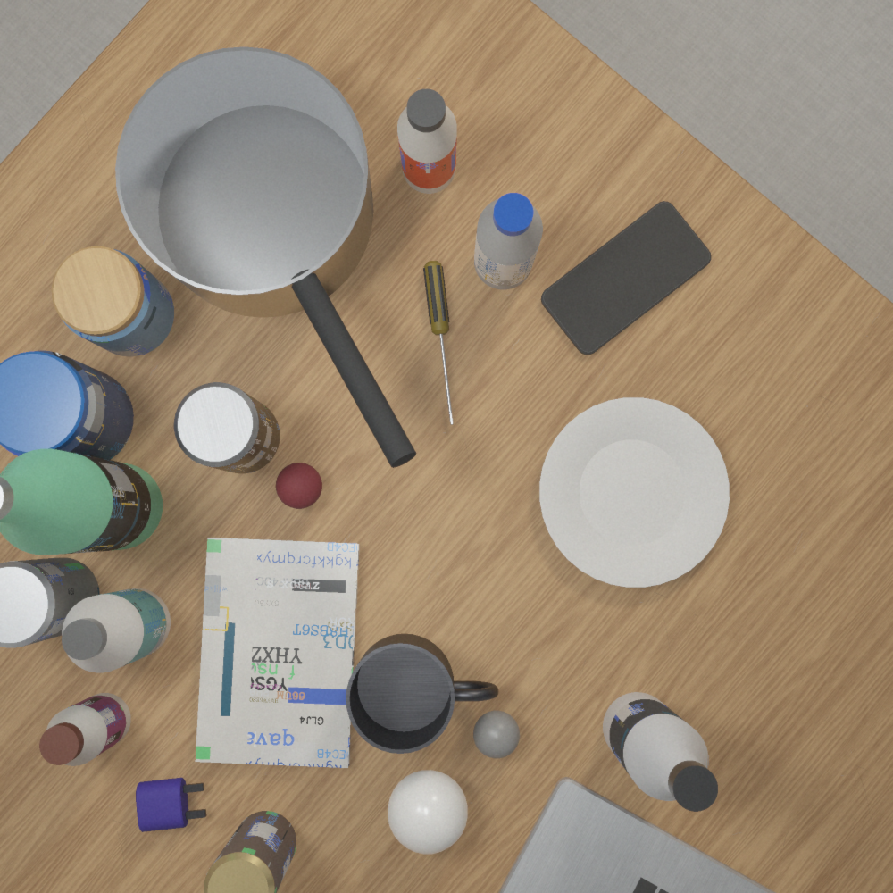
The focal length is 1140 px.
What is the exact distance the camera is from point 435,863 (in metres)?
0.98

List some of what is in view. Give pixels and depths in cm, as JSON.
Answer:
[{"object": "bottle", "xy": [428, 142], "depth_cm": 90.2}, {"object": "ball", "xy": [298, 485], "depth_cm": 96.1}]

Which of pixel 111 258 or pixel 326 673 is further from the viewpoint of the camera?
pixel 326 673

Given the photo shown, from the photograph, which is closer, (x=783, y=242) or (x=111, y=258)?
(x=111, y=258)

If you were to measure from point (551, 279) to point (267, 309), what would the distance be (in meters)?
0.25

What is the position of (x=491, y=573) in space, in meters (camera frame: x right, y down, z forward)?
(0.039, 0.111, 0.996)

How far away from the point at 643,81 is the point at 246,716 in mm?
1417

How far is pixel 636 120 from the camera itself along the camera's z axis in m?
1.02

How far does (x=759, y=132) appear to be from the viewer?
1970 mm

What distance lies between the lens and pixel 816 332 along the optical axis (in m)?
1.01

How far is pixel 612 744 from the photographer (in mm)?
933

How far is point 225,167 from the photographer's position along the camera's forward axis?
1.02m

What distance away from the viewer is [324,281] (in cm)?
95.3

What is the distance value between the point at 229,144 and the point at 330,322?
241 millimetres

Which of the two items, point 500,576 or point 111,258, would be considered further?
point 500,576

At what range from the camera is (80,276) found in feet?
2.97

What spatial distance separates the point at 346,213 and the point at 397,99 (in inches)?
4.52

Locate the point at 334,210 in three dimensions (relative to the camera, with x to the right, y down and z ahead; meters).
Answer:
(-0.099, -0.210, 1.014)
